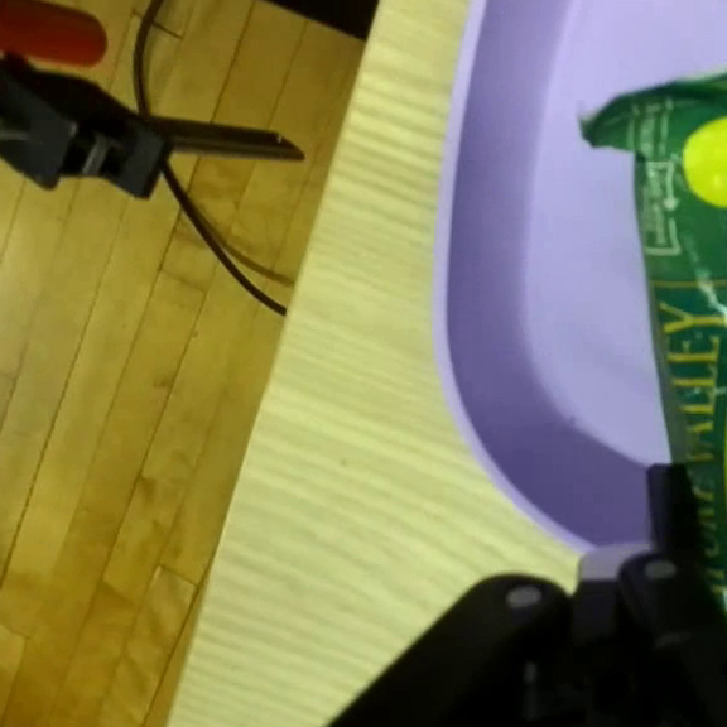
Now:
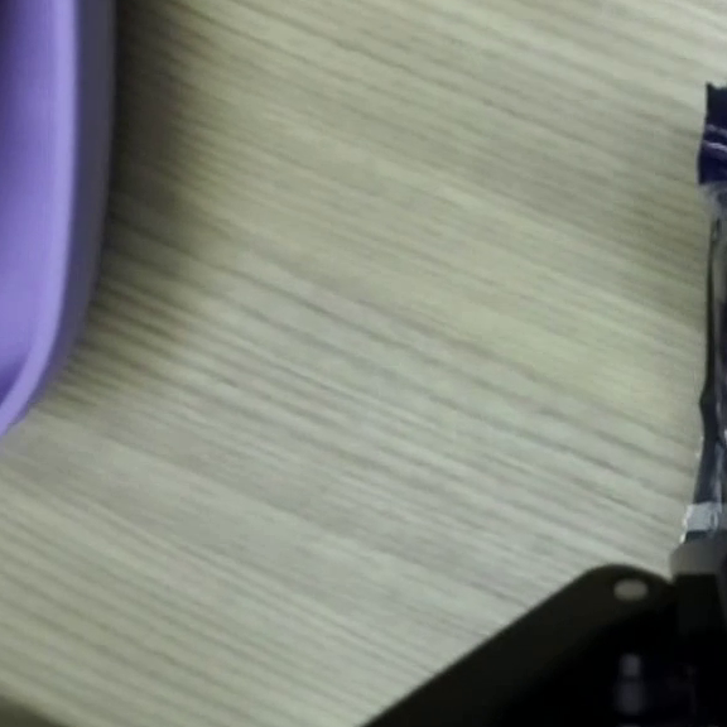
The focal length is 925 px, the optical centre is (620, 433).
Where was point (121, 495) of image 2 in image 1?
out of view
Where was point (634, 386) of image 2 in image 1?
out of view
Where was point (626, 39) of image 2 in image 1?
out of view
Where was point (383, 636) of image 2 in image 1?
out of view
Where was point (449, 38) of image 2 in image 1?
out of view
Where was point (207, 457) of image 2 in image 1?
out of view
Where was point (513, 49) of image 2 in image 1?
out of view
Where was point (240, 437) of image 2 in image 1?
out of view
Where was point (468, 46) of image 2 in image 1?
out of view
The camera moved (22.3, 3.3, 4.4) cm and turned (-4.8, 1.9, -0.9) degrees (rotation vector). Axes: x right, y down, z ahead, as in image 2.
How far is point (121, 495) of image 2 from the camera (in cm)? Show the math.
In image 1: out of view, so can't triangulate
Depth by eye ≈ 21.0 cm
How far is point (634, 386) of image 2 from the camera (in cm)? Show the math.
In image 1: out of view, so can't triangulate
Depth by eye ≈ 19.1 cm
